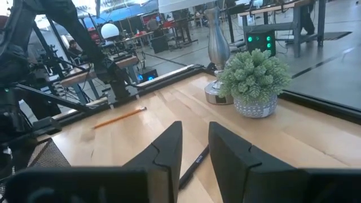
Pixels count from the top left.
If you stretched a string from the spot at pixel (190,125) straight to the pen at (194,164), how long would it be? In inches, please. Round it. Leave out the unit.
6
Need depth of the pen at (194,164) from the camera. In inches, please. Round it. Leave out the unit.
13
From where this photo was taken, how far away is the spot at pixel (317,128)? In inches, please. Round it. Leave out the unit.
13
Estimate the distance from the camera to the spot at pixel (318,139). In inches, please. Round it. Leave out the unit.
12
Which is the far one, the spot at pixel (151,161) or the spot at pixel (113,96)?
spot at pixel (113,96)
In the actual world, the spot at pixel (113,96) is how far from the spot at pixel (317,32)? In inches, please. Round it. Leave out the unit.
153
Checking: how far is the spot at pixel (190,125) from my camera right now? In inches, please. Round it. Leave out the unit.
18
